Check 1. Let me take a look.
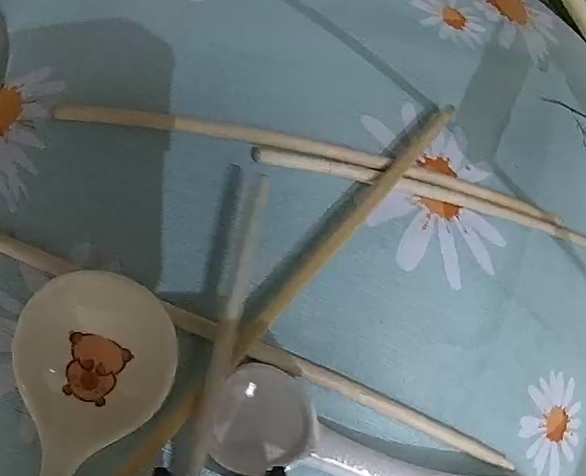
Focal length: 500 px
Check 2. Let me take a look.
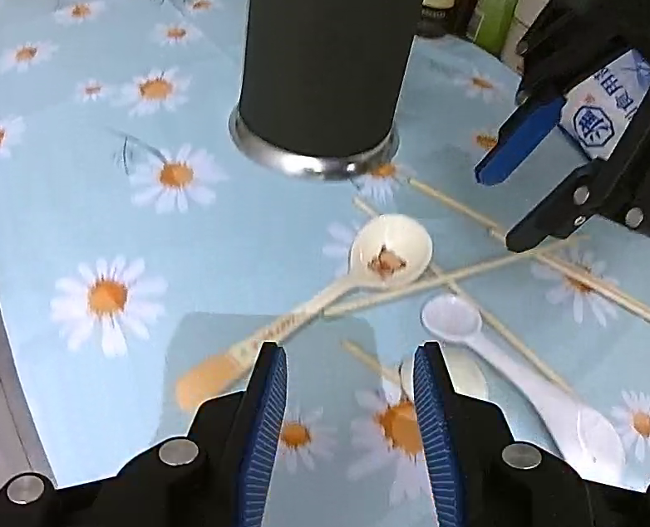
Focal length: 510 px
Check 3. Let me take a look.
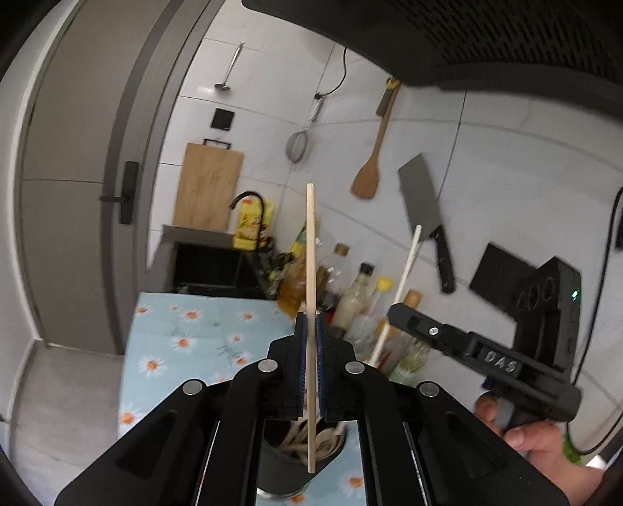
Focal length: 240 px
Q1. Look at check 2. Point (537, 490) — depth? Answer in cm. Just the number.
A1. 6.9

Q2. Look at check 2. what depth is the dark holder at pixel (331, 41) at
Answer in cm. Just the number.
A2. 25.9

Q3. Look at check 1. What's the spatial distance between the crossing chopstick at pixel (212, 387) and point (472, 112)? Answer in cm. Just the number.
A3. 14.8

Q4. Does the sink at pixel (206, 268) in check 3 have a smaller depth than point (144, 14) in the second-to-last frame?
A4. no

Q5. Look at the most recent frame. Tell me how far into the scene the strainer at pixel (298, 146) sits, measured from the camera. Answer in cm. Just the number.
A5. 89.4

